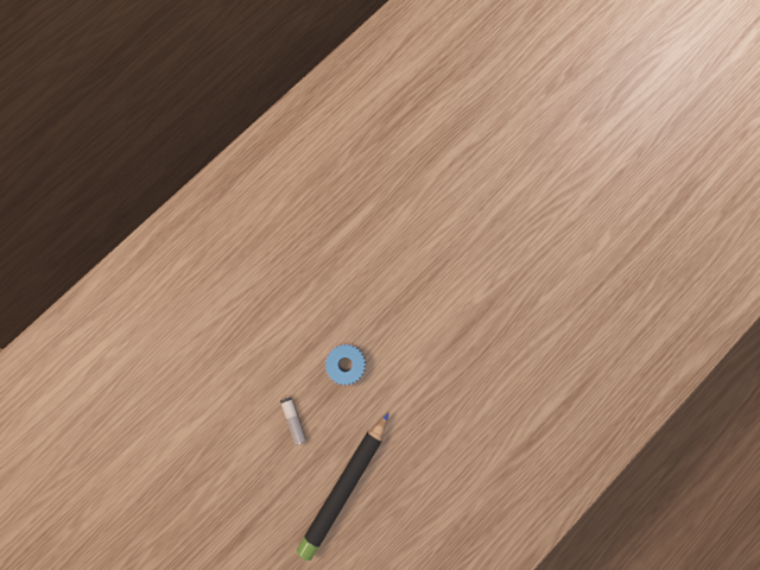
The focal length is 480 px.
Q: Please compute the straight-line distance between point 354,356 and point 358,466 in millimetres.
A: 98
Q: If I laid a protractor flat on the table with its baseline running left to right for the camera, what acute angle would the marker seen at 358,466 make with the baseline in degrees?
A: 58
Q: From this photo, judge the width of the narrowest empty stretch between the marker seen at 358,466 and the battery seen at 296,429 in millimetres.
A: 45
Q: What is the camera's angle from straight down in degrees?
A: 10
